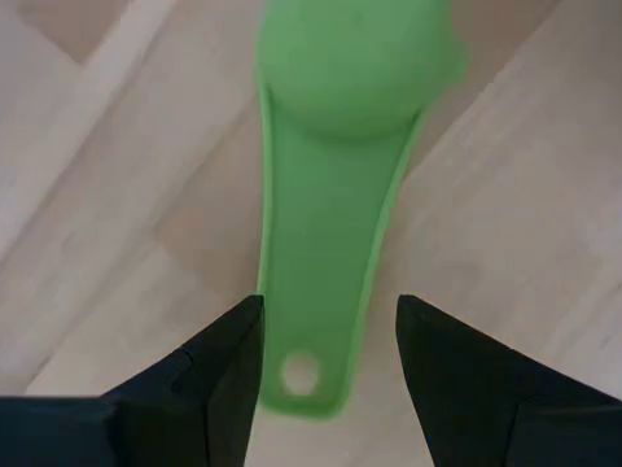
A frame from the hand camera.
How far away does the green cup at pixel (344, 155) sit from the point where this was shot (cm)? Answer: 11.1cm, roughly.
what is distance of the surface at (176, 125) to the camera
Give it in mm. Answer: It's about 113mm away.
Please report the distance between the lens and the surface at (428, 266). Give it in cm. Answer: Roughly 11.8cm.
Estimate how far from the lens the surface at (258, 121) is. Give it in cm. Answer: Roughly 11.4cm from the viewpoint.
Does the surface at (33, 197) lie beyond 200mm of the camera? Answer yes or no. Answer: no
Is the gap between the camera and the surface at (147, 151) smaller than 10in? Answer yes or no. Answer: yes
